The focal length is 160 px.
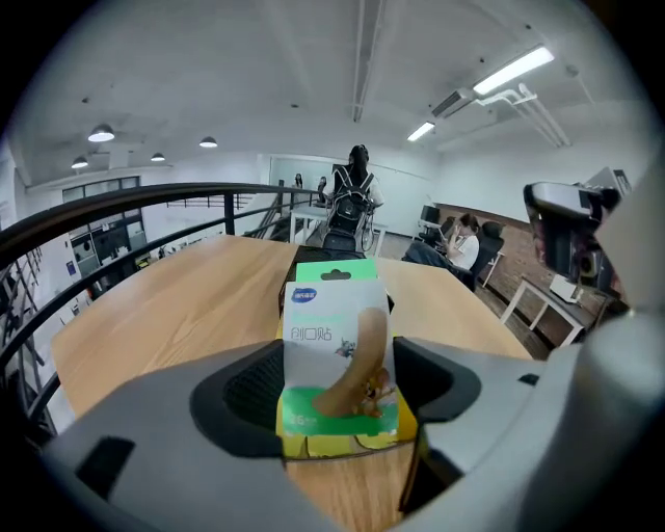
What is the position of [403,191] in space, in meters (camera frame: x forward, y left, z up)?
(4.672, -2.263, 2.416)

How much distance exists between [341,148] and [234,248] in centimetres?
517.0

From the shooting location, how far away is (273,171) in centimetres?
520.6

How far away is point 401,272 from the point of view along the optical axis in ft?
1.94

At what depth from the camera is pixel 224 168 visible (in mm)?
4579

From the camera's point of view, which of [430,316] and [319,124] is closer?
[430,316]

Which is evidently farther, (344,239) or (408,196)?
(408,196)

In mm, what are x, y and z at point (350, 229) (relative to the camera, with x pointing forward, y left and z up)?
(1415, -143, 327)

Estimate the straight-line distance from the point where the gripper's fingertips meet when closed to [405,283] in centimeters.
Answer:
47.3

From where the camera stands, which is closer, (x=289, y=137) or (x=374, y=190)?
(x=374, y=190)

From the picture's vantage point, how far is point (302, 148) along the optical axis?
430.5cm

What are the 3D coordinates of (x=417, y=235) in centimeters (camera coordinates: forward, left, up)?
(508.4, -287.3, 102.8)

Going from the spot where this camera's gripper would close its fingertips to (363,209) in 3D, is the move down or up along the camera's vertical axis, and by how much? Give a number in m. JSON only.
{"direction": "up", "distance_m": 0.545}

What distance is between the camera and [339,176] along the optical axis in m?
1.36

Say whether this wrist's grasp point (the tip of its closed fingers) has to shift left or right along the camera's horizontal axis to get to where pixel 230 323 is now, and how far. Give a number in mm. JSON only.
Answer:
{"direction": "left", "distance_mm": 214}

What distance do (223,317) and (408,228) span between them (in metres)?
5.82

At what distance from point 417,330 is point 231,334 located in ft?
1.27

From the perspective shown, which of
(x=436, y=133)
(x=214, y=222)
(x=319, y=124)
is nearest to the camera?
(x=214, y=222)

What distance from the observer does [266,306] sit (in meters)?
0.33

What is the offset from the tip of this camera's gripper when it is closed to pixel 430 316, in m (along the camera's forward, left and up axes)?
(0.258, -0.246, -0.085)

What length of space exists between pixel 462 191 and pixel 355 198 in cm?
384.5

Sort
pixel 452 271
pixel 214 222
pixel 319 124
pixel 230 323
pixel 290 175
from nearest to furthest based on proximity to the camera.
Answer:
pixel 230 323
pixel 214 222
pixel 452 271
pixel 319 124
pixel 290 175

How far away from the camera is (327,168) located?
5.00 meters

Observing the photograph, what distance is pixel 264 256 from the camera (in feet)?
1.79

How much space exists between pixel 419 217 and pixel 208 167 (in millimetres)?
8076

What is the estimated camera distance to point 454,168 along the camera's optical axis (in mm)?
3429

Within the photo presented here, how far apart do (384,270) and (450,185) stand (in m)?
4.98
